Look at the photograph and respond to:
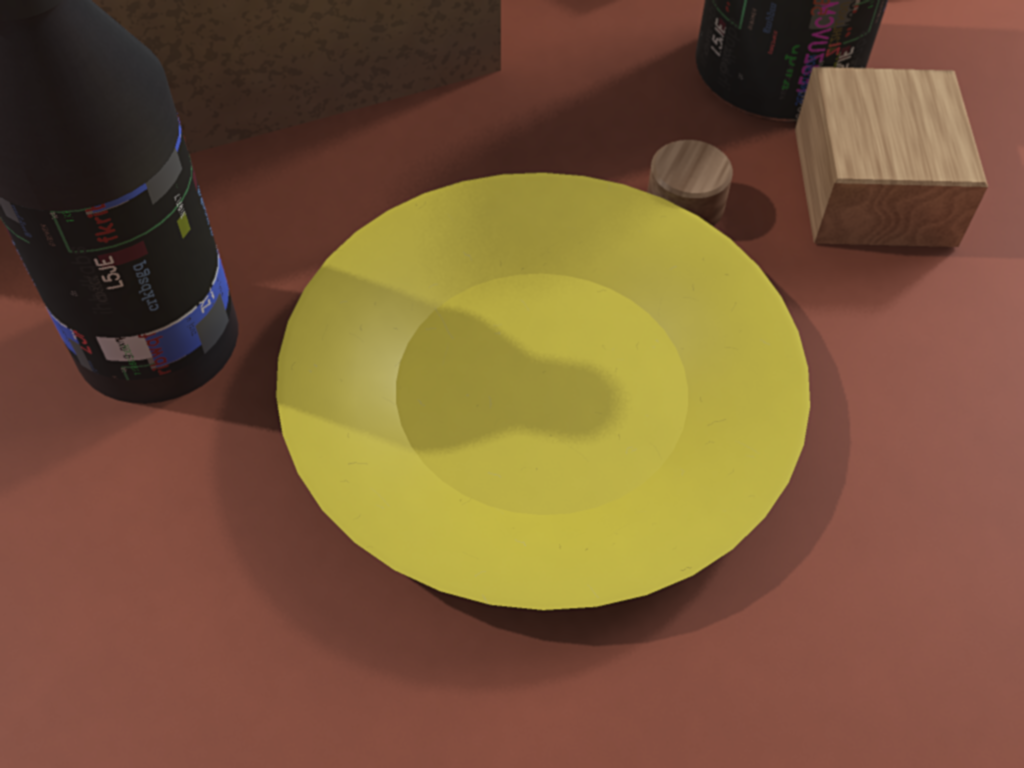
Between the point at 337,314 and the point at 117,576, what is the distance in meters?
0.12

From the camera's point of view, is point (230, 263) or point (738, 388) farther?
point (230, 263)

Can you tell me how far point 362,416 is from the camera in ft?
1.32

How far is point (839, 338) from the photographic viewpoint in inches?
17.16

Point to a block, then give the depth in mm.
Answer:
(888, 157), 440 mm

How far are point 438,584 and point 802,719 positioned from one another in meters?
0.12

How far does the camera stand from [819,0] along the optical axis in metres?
0.45

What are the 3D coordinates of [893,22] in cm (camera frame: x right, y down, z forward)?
(17.8, -16.9, 54.2)

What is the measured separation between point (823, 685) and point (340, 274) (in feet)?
0.72

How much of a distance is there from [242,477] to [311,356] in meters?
0.05

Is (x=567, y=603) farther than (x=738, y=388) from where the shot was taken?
No

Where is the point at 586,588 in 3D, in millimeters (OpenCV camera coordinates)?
(23, 63, 358)

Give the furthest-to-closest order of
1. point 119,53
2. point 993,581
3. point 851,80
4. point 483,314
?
point 851,80, point 483,314, point 993,581, point 119,53

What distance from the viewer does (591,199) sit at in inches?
17.85

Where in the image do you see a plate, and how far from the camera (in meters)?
[543, 391], 0.416 meters

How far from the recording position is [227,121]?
0.48 meters

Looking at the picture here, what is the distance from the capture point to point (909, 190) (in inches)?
17.16

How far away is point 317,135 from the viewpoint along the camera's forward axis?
0.49 meters

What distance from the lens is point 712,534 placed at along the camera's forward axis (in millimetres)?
370
